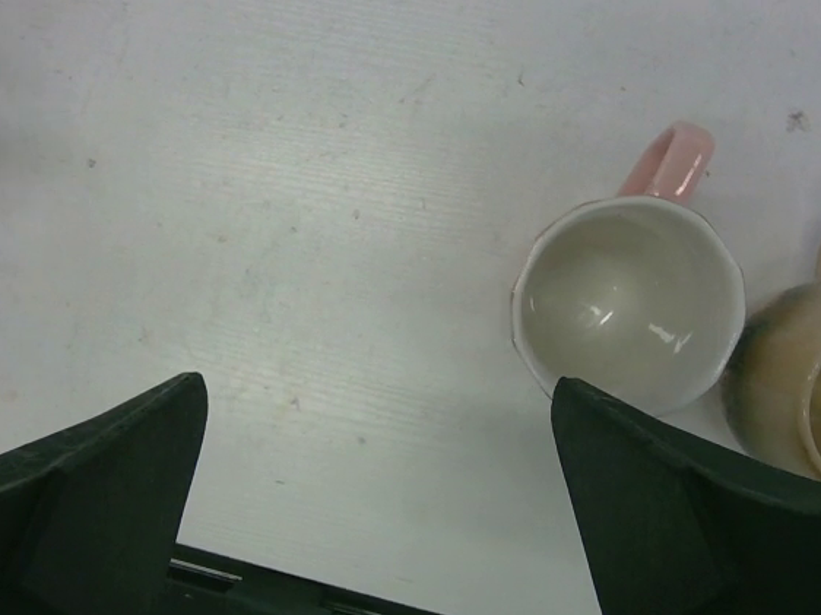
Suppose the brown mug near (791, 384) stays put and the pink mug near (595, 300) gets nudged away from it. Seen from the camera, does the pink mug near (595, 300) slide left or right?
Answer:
Left.
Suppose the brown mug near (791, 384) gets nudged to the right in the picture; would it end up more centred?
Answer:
No.
